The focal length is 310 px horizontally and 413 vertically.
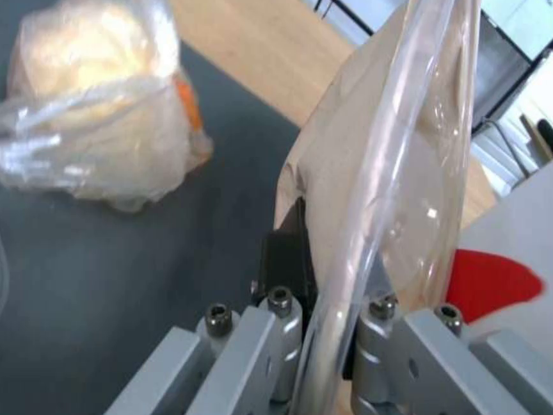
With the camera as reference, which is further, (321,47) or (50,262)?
(321,47)

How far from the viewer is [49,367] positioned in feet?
0.40

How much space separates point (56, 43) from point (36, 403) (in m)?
0.11

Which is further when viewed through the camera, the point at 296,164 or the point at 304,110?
the point at 304,110

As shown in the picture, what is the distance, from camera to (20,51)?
137 mm

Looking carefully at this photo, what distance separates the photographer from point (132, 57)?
0.15 m

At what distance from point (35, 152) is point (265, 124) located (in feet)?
0.56

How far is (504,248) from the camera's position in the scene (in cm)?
15.1

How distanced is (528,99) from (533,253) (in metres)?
1.52

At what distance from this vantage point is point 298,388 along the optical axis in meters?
0.09

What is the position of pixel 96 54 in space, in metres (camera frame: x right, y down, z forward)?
(-0.081, -0.052, 0.142)

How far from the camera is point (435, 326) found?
7.7cm

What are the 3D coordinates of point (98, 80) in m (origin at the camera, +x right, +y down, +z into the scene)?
(-0.078, -0.042, 0.140)

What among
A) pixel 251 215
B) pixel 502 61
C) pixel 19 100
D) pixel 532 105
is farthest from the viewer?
pixel 502 61

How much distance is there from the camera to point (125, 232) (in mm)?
162

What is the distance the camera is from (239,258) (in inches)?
7.59

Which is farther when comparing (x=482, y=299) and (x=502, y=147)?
(x=502, y=147)

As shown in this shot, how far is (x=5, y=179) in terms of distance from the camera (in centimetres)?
13.3

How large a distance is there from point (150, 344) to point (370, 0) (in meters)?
2.39

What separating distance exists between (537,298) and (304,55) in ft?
1.04

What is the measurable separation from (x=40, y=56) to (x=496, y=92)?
2.79 meters

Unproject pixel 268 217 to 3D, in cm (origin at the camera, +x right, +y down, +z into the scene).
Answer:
(-0.6, 0.5, 22.2)

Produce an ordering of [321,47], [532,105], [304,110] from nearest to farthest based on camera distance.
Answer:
[304,110] → [321,47] → [532,105]
